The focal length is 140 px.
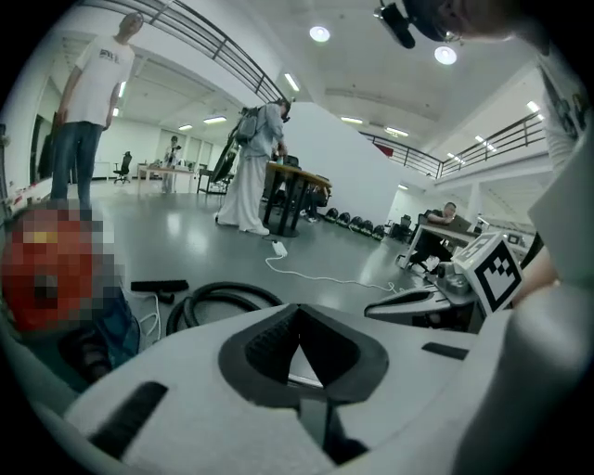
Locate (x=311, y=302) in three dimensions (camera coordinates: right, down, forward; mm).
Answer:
(84, 379, 751)

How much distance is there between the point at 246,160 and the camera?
1205 millimetres

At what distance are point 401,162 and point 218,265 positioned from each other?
6.888 metres

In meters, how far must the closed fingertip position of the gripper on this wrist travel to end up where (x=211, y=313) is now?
0.605

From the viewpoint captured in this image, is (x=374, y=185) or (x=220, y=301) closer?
(x=220, y=301)

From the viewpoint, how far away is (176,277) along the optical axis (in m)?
0.591

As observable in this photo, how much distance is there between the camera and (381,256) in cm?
215.4

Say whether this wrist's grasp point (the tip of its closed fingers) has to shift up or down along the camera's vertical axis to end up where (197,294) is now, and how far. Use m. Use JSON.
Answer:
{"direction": "down", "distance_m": 0.178}

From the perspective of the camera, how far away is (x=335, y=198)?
401.3cm

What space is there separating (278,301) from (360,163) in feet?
14.165

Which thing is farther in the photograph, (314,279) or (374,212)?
(374,212)

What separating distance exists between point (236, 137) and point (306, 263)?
4.238ft

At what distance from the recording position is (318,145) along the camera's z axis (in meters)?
3.839

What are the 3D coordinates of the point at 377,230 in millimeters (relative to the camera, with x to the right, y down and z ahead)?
(2267, -171, 3621)

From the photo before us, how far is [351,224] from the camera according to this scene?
12.693ft

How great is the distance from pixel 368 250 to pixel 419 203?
5452mm

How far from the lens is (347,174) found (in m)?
3.783

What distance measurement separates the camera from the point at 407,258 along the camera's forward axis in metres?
1.807

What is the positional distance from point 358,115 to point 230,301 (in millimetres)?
9875

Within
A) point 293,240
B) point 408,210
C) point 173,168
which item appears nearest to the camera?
point 293,240

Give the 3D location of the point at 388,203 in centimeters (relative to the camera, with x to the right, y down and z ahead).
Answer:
(267.8, -96.5, 361.0)

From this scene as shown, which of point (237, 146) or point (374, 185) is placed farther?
point (374, 185)

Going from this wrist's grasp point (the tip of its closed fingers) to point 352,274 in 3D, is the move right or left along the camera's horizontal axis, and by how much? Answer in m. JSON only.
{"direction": "right", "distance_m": 0.511}

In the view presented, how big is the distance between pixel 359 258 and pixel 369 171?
123.57 inches

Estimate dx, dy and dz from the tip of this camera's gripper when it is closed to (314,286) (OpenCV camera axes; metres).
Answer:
(0.110, 0.284, 0.804)

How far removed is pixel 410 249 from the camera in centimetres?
177.5

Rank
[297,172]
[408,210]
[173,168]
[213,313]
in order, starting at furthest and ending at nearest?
[408,210]
[173,168]
[297,172]
[213,313]
